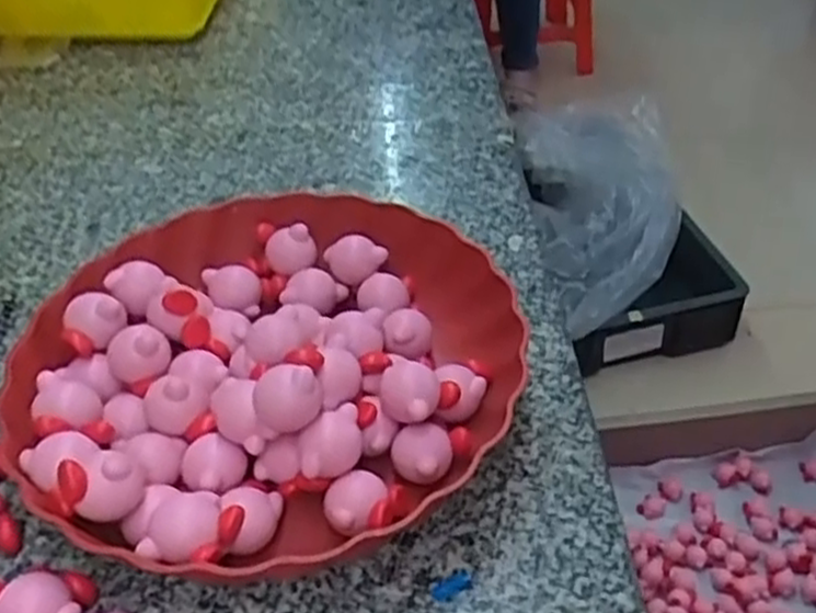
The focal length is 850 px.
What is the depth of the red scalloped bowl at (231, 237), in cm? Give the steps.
Endpoints: (0, 386), (526, 386)
Physical span ≈ 26.6 cm
Apparent span = 526 - 0 = 526 px
Distance from the camera = focal length * physical span / apparent span = 850 * 26.6 / 526 = 43.0 cm
